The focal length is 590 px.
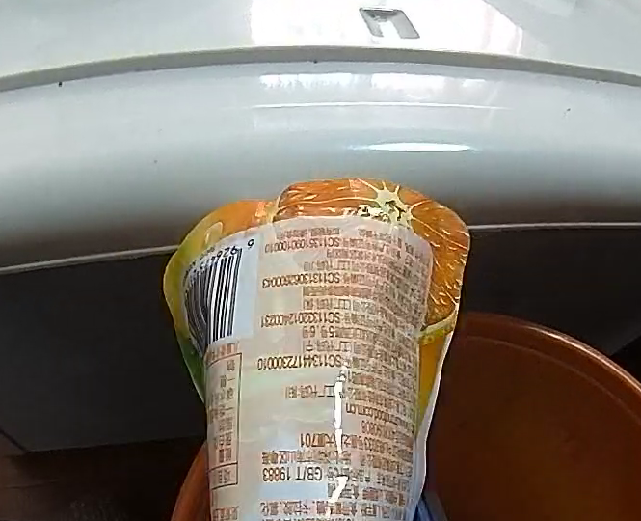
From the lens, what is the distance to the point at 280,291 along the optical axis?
0.104 meters

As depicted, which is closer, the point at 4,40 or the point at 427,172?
the point at 427,172

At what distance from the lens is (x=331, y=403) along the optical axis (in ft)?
0.302

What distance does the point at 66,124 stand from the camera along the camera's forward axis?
17.2 centimetres

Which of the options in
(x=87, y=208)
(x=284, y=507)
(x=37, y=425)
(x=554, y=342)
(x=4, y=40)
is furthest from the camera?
(x=37, y=425)

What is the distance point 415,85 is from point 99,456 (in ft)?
1.394

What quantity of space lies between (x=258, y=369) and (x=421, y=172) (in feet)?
0.331

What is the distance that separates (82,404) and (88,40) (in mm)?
246

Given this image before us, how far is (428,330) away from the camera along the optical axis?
0.115 meters

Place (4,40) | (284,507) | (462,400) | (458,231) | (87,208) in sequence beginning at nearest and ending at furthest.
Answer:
1. (284,507)
2. (458,231)
3. (87,208)
4. (4,40)
5. (462,400)

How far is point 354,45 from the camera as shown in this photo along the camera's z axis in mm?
207

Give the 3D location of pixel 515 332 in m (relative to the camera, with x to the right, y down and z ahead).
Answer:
(0.085, 0.030, 0.249)

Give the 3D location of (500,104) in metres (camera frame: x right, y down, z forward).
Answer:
(0.065, -0.059, 0.206)

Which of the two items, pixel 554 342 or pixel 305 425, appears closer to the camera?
pixel 305 425

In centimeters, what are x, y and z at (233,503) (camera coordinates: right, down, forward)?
(-1.4, 3.7, 8.6)

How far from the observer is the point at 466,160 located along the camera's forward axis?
181 millimetres

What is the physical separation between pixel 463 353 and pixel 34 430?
0.315 meters

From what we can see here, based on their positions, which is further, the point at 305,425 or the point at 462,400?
the point at 462,400

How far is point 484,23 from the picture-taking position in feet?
0.798

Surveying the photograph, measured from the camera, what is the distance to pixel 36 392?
0.321 metres

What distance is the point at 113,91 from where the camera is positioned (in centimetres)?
18.6

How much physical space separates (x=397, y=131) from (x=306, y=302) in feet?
0.317
